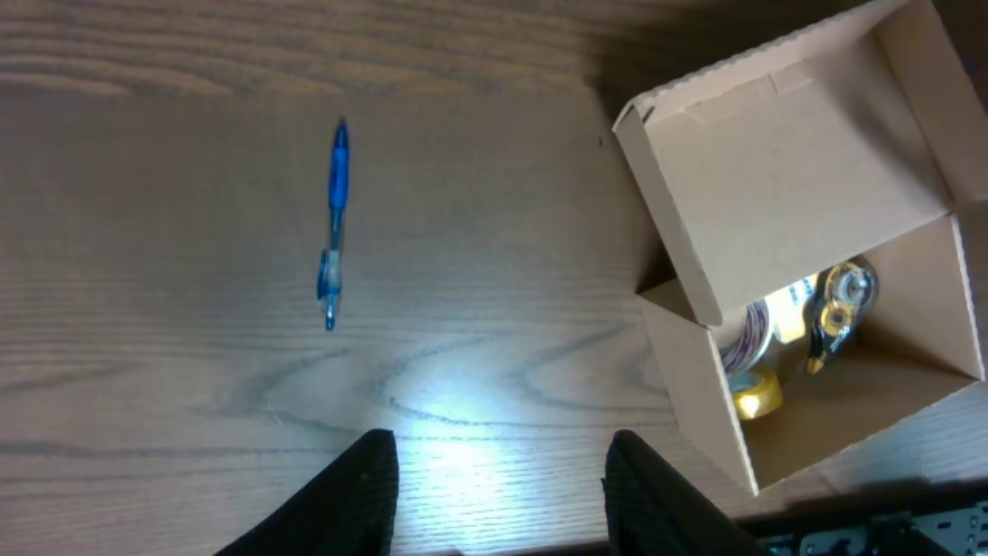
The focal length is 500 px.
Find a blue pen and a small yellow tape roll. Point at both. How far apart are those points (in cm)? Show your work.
Blue pen: pixel (331, 283), depth ≈ 35.6 cm
Small yellow tape roll: pixel (760, 399), depth ≈ 38.7 cm
Offset in the image plane ≈ 33.5 cm
Depth offset = 38.7 - 35.6 = 3.1 cm
Straight-line distance = sqrt(offset in the image plane^2 + depth offset^2) = sqrt(33.5^2 + 3.1^2) = 33.6 cm
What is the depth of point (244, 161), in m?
0.34
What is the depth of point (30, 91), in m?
0.31
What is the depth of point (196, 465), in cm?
36.7
